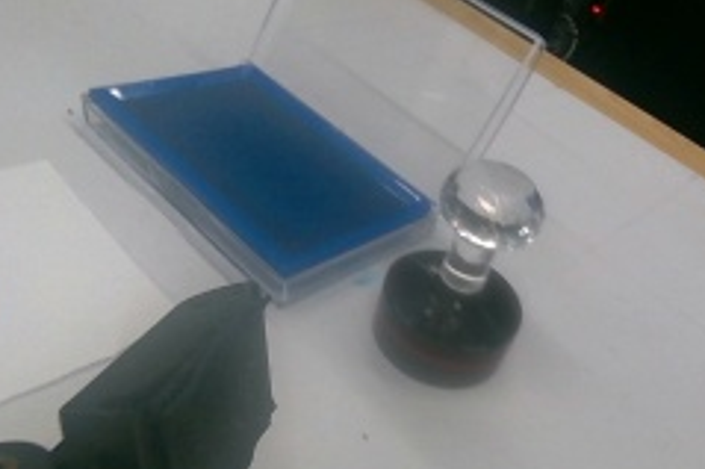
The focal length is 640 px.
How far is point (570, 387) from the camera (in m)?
0.25
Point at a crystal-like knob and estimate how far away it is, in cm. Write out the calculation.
Location: (491, 199)
Edge pixels: (446, 185), (504, 247)
Apparent size = sqrt((504 - 446)**2 + (247 - 185)**2) = 85 px
True size ~ 2.8 cm
Distance = focal length * true size / apparent size = 640 * 2.8 / 85 = 21.1 cm
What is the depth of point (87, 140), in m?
0.27
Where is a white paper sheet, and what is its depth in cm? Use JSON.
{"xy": [69, 302], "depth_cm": 21.0}
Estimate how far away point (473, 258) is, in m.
0.21
